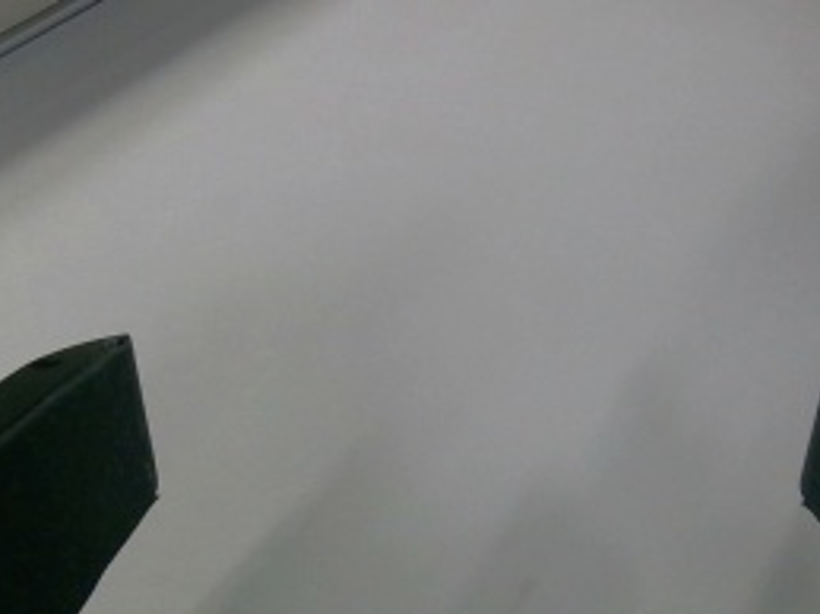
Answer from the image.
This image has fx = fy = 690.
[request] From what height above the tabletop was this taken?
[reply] It's 0.124 meters up.
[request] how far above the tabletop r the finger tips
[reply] The drop is 0.026 meters.
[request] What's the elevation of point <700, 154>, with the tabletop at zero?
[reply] Its height is 0.000 meters.
